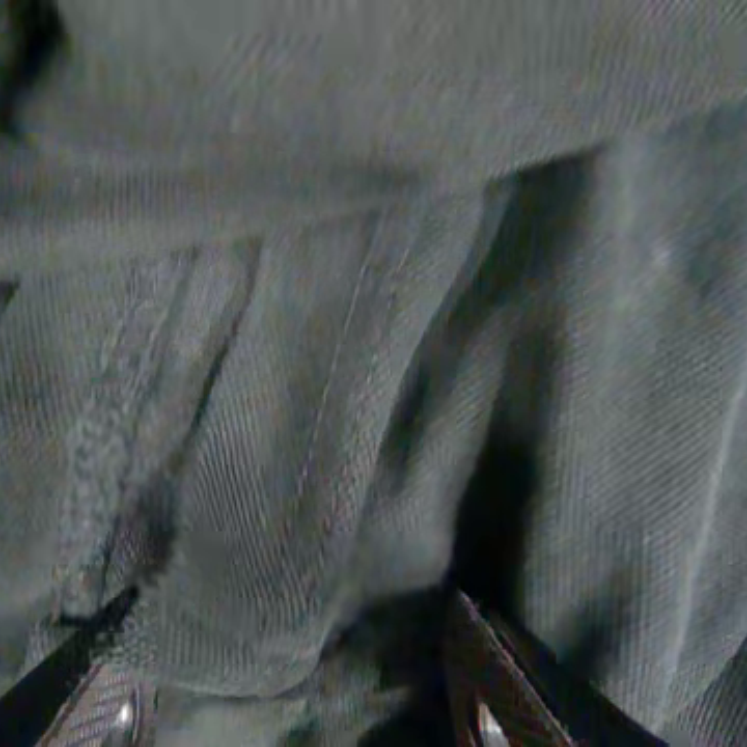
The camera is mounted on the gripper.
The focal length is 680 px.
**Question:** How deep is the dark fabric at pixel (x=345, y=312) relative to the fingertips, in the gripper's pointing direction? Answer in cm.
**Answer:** 0.6 centimetres in the pointing direction.

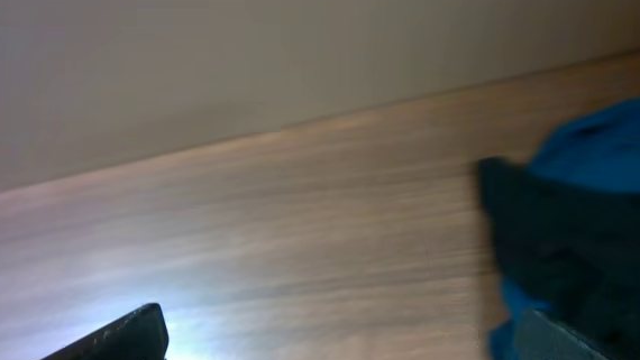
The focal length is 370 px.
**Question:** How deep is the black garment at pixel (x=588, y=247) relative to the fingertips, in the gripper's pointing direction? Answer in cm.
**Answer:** 19.8 centimetres in the pointing direction.

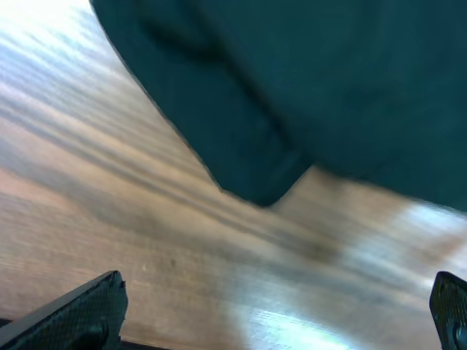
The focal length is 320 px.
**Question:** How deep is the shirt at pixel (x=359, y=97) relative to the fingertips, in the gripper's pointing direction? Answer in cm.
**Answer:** 16.9 centimetres in the pointing direction.

